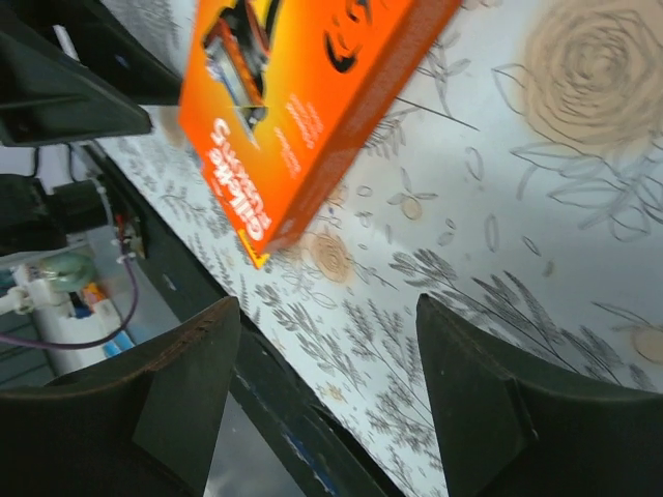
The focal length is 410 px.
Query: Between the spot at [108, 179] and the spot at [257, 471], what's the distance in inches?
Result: 15.4
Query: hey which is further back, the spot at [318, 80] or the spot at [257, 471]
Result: spot at [257, 471]
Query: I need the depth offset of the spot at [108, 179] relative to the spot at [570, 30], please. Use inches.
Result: 15.6
